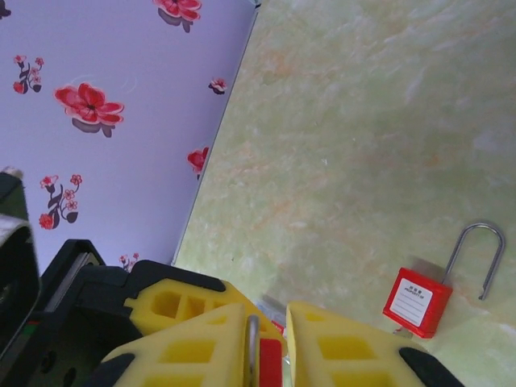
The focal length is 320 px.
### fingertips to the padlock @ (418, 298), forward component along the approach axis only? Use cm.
About 12.8 cm along the axis.

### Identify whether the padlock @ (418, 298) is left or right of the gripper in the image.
Right, no doubt.

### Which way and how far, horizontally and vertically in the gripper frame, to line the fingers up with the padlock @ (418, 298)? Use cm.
Shift 12.8 cm to the right and 11.3 cm down.

